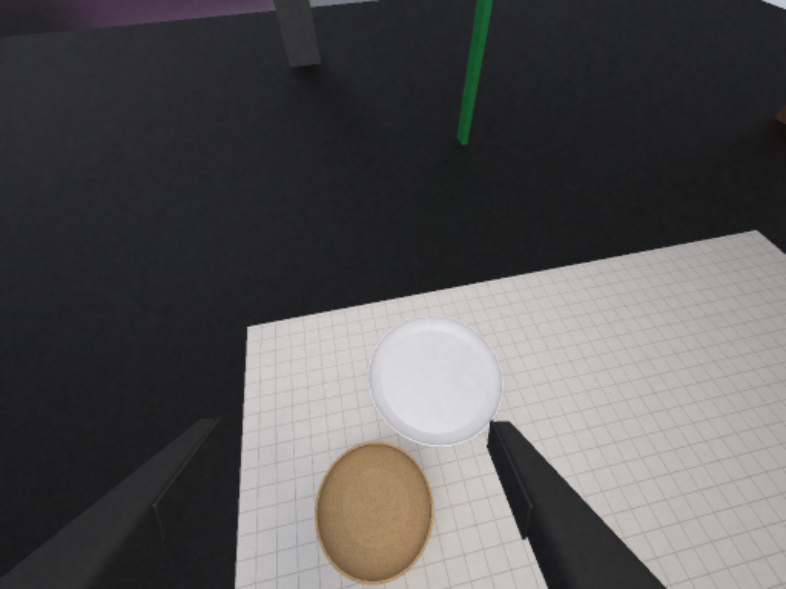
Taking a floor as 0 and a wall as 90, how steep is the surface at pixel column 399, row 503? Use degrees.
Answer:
0°.
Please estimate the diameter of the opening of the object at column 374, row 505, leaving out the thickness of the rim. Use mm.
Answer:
128 millimeters.
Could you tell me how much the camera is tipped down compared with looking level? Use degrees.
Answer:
56°.
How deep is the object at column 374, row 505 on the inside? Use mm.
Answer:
31 millimeters.
